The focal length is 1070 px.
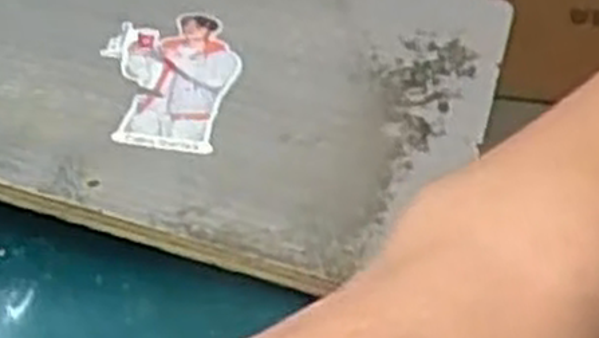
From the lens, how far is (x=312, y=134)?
38.0 cm

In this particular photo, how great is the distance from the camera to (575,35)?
162.5cm

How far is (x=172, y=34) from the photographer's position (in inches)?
16.43

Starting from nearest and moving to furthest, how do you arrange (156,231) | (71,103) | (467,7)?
(156,231), (71,103), (467,7)

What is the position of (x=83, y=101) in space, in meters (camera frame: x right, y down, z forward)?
(-0.077, -0.024, 0.374)

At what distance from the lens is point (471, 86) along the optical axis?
41.6cm

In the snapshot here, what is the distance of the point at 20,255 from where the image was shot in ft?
1.13

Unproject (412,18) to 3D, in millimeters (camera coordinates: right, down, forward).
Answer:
(46, -62, 450)

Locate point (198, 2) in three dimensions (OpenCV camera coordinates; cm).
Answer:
(-4.2, -6.9, 44.2)

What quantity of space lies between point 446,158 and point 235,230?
0.282 ft

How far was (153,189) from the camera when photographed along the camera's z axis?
0.34 metres

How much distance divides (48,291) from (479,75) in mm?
188

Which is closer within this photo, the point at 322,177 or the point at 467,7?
the point at 322,177

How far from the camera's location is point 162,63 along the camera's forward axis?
1.309ft

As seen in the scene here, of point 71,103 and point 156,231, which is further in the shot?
point 71,103

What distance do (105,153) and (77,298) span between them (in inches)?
2.04

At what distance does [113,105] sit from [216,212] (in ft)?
0.22

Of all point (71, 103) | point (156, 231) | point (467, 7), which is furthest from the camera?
point (467, 7)

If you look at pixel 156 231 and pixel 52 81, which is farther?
pixel 52 81

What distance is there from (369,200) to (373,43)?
3.81 inches

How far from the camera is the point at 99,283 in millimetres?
336

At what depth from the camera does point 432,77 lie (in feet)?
1.37
